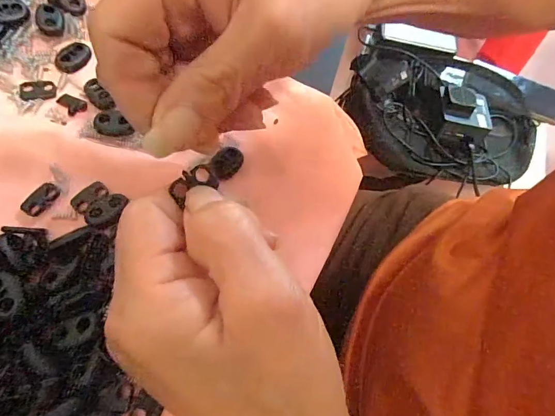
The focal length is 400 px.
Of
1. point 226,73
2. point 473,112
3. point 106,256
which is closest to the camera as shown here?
point 226,73

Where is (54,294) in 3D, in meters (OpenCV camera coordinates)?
(-0.096, 0.037, 0.174)

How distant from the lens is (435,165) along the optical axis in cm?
57.9

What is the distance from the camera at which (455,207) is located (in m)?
0.353

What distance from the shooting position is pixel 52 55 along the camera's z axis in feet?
0.782

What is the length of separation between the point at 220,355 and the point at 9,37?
0.746 ft

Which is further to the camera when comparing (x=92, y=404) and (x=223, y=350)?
(x=92, y=404)

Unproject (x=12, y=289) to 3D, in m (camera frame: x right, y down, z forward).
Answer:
(-0.112, 0.034, 0.170)

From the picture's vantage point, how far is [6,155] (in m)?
0.205

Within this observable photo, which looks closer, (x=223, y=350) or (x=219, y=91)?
(x=223, y=350)

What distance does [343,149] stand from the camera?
23.7 centimetres

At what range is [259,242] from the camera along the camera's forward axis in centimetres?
12.6

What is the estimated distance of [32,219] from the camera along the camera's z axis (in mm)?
196

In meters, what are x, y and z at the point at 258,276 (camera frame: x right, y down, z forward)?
(-0.006, 0.020, 0.118)

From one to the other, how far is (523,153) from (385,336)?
1.516ft

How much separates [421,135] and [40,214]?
52.4 cm

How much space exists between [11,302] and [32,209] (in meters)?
0.049

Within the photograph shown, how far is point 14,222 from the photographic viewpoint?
194mm

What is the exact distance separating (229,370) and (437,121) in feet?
1.838

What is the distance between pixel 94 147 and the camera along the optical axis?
0.212 meters

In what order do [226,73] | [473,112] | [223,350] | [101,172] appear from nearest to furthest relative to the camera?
1. [223,350]
2. [226,73]
3. [101,172]
4. [473,112]

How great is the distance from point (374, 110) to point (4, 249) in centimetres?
52.2

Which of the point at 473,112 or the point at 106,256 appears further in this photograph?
the point at 473,112
